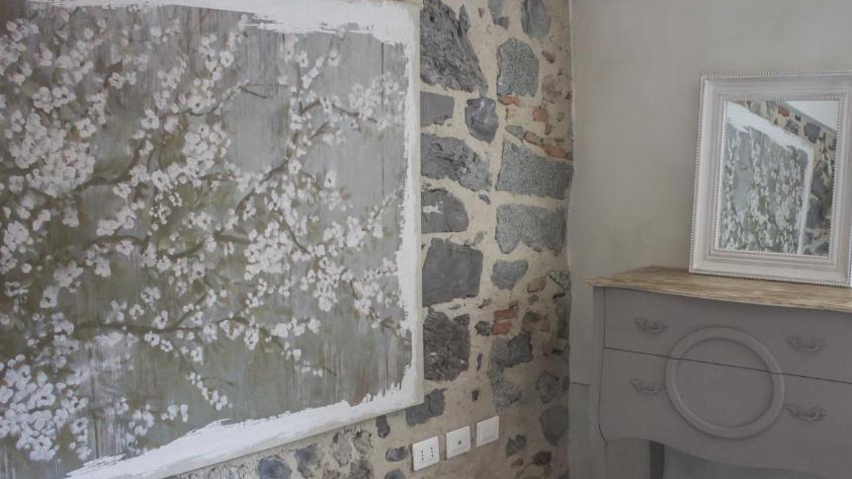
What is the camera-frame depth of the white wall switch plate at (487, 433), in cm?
343.4
